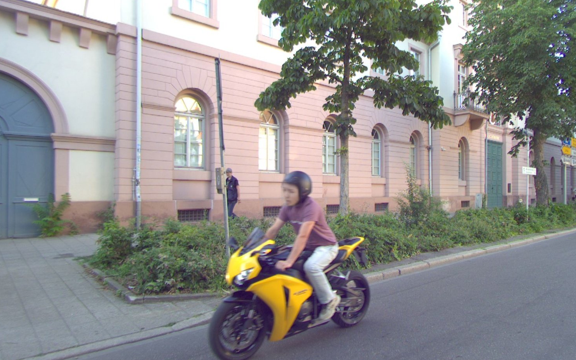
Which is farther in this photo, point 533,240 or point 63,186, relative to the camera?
point 533,240

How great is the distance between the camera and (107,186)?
10.9 metres

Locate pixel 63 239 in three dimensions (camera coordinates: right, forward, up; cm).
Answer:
(-535, 956, -137)

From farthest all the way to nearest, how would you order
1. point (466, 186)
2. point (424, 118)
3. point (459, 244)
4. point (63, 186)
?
point (466, 186), point (63, 186), point (459, 244), point (424, 118)

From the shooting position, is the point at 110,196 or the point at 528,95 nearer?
the point at 110,196

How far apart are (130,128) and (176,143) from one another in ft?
5.40

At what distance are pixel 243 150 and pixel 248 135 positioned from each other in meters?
0.52

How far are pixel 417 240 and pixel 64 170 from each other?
363 inches

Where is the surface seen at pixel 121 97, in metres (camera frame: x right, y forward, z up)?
(-4.50, 10.81, 2.15)

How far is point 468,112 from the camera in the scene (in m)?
20.6

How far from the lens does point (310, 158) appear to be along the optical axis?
1508cm

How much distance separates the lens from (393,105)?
902 cm

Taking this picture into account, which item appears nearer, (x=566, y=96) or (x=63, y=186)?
(x=63, y=186)

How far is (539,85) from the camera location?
52.2 feet

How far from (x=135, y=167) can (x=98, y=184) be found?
1.03 metres

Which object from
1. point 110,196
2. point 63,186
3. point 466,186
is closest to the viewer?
point 63,186

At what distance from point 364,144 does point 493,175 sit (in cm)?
1359

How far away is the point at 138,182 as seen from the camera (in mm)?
10877

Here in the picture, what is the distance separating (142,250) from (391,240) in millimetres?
5087

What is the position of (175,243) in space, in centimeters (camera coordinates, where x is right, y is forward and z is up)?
(-196, 688, -106)

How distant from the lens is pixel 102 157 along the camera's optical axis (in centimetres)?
1086

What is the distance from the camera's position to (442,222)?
1165 centimetres

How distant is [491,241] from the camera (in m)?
10.5
